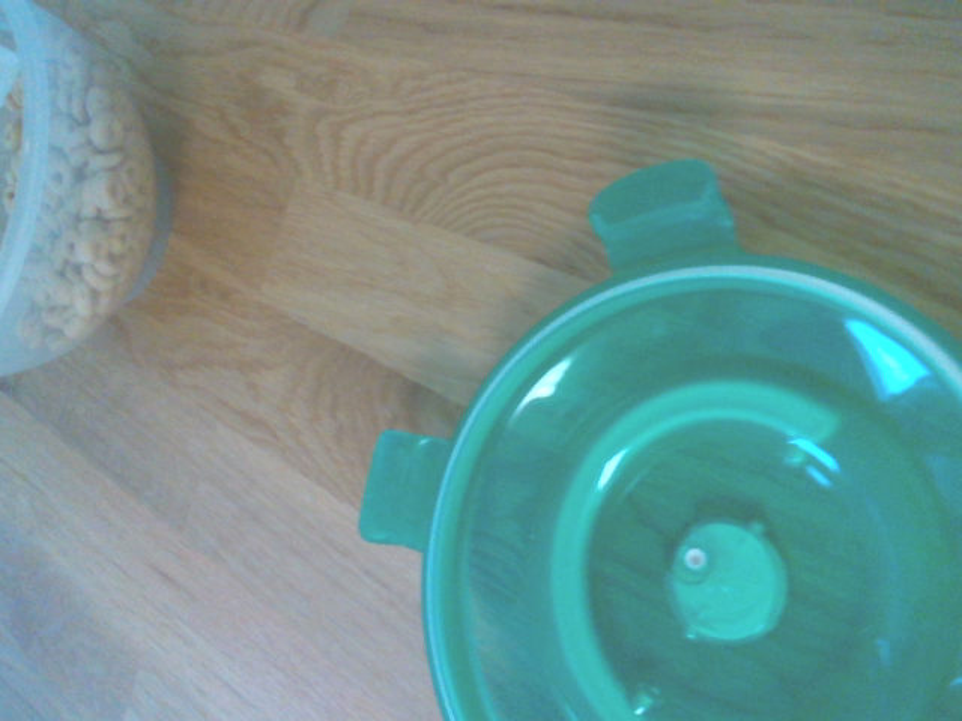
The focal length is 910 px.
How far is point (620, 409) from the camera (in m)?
0.247
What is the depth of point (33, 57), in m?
0.318
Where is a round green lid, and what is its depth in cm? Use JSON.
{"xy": [708, 526], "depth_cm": 23.6}
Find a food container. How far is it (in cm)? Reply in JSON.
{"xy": [59, 194], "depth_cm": 31.5}
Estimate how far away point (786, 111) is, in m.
0.237
